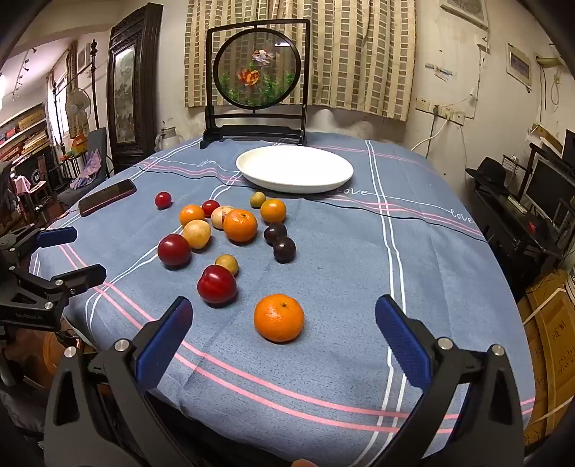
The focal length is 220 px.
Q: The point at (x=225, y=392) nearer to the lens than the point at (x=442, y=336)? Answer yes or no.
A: Yes.
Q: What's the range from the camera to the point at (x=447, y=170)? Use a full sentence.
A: The point at (x=447, y=170) has a depth from the camera of 107.2 centimeters.
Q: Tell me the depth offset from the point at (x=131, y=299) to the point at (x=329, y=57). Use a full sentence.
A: The additional distance from the camera to the point at (x=329, y=57), beyond the point at (x=131, y=299), is 73.5 centimeters.
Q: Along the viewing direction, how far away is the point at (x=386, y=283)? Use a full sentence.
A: The z-distance from the camera to the point at (x=386, y=283) is 23.3 centimeters.
